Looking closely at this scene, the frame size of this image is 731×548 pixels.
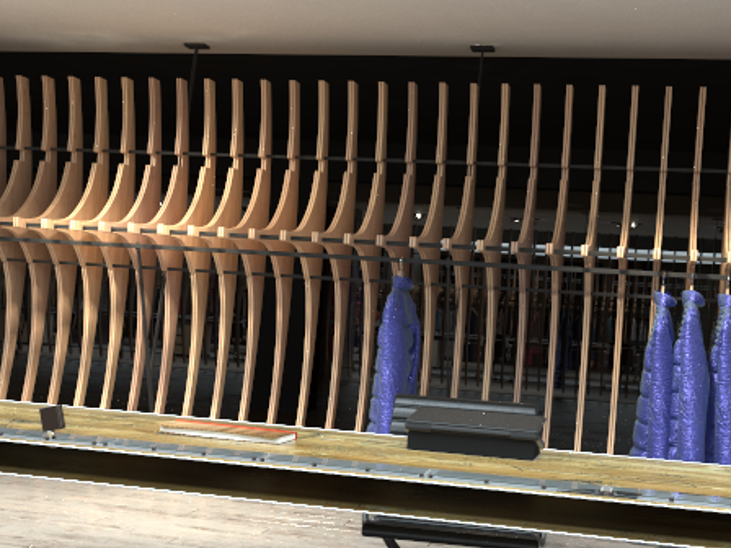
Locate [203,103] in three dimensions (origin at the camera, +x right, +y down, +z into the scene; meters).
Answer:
(-1.47, -1.54, 13.04)

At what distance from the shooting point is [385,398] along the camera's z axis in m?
7.74

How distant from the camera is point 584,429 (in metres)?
15.3

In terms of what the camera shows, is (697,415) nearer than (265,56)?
Yes

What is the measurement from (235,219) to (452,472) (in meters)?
5.67

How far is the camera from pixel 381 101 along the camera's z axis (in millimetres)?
8814

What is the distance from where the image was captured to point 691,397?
7.42 metres

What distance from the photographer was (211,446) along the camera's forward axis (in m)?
3.80

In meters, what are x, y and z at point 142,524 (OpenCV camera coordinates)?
(-1.10, 1.24, 7.08)

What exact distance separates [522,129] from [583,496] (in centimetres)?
1064

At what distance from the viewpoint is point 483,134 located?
1424 cm

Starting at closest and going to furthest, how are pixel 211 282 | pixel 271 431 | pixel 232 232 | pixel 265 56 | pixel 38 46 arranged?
pixel 271 431 < pixel 232 232 < pixel 38 46 < pixel 265 56 < pixel 211 282

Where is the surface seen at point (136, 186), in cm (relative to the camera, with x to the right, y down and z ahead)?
(-260, -100, 1633)

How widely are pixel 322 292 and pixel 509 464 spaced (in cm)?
1198

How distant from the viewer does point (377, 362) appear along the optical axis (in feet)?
25.9

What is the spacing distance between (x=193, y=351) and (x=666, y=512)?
5527mm

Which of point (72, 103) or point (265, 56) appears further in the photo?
point (265, 56)

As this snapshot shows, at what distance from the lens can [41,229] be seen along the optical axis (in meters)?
8.80

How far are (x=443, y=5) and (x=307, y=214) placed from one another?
5.15 feet

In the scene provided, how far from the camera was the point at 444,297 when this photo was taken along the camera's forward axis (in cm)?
1561

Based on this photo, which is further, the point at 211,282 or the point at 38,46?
the point at 211,282

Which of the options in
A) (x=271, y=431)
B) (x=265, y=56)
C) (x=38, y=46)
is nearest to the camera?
(x=271, y=431)

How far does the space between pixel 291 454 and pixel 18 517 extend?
3.64 meters
